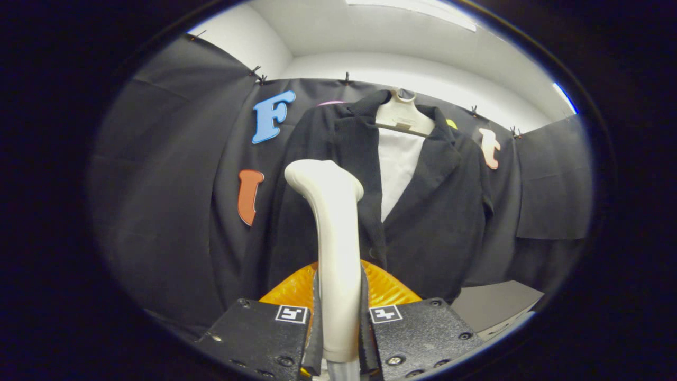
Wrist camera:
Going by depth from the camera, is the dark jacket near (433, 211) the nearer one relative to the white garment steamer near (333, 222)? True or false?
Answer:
False.
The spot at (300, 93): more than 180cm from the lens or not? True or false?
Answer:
False.
